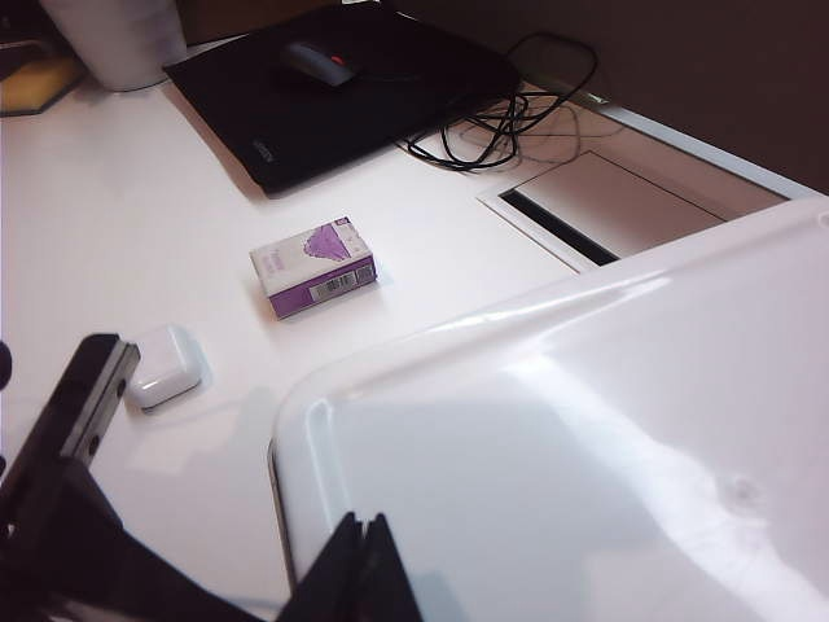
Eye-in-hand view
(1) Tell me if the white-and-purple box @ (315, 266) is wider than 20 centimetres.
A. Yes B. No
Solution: B
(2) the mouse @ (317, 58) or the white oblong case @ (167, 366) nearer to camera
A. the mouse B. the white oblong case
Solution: B
